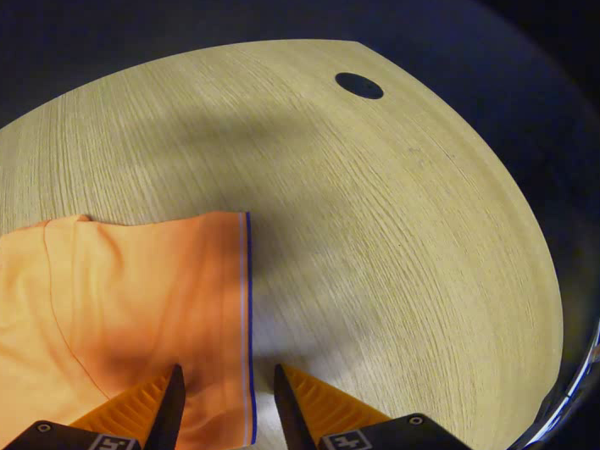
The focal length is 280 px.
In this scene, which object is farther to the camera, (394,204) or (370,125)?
(370,125)

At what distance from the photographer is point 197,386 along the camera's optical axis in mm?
108

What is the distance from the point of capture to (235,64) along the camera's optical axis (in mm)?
238

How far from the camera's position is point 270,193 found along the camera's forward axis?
0.574 feet

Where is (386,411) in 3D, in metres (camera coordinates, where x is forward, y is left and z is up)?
(0.134, -0.070, -0.131)

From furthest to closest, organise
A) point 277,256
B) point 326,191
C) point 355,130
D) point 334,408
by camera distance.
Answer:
point 355,130 → point 326,191 → point 277,256 → point 334,408

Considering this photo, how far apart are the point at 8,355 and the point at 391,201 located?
0.992 feet

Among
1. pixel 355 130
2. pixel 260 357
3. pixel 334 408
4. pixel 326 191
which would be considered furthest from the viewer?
pixel 355 130

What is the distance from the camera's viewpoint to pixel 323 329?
147 mm

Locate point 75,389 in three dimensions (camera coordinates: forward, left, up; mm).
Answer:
(86, 119, -105)

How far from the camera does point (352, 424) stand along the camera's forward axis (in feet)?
0.24

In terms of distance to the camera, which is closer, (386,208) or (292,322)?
(292,322)

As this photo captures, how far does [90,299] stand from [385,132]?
10.82 inches

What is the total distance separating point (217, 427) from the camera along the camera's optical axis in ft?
0.33

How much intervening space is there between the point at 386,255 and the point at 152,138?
192 millimetres

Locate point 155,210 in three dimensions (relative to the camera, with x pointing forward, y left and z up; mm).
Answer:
(150, 87, 12)

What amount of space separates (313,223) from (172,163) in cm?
10.5

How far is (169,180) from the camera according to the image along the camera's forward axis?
0.16 m

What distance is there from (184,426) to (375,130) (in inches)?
11.41

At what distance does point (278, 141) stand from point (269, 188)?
50mm

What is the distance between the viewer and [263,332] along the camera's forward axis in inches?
5.39

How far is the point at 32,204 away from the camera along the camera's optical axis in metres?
0.13

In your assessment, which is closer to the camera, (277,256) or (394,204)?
(277,256)
